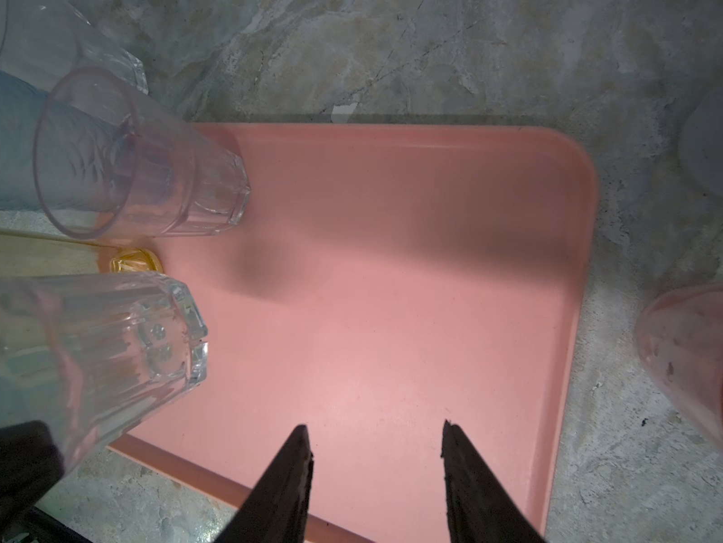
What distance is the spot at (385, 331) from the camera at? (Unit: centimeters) 20.6
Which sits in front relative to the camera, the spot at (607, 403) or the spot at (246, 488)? spot at (607, 403)
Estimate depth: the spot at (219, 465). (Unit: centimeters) 25.3
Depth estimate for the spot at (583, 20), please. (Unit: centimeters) 17.0
